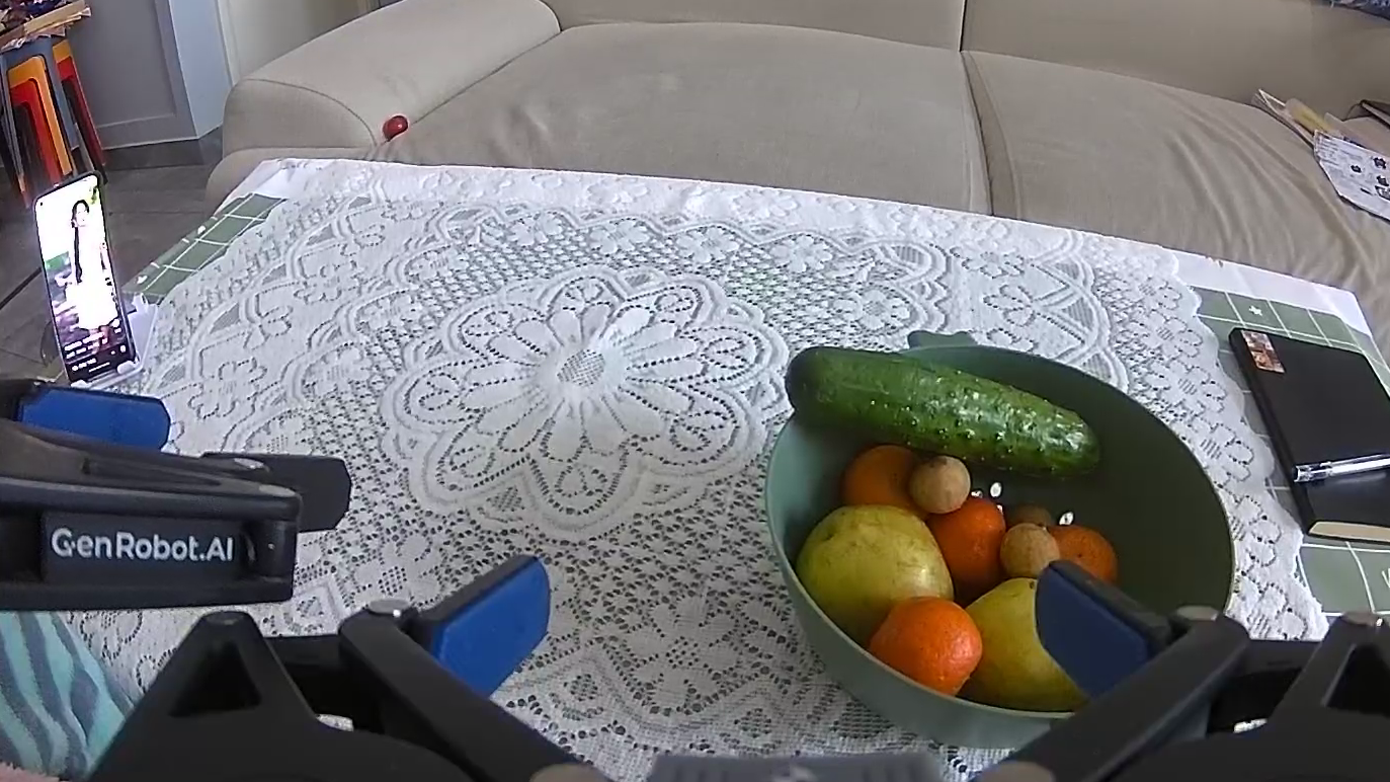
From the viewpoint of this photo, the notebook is 430 mm away.
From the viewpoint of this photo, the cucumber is 317 mm away.
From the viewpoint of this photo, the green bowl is 324 mm away.
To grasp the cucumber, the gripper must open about 39 mm.
